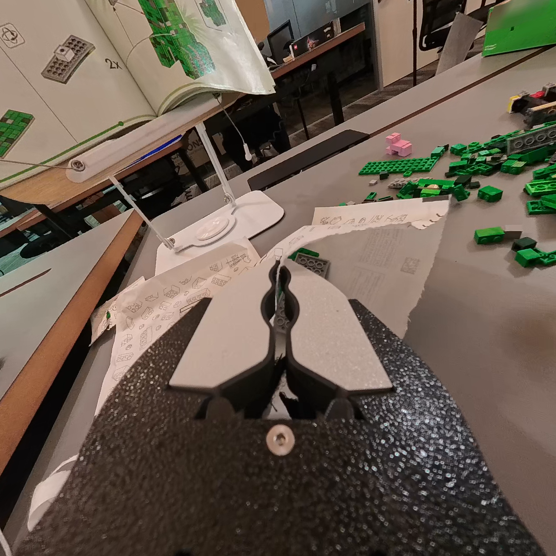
Input: What's the depth of the spot at (68, 38) in this frame (cm)? Number only.
Output: 23.5
Input: What's the depth of the spot at (145, 268) in this frame (cm)? Number only.
Output: 41.4
Input: What's the depth of the spot at (463, 54) in this frame (cm)? Number only.
Output: 204.0
Input: What's the depth of the spot at (500, 208) in this frame (cm)? Number only.
Output: 21.2
Input: What's the depth of the spot at (409, 25) in this frame (cm)? Number only.
Output: 305.1
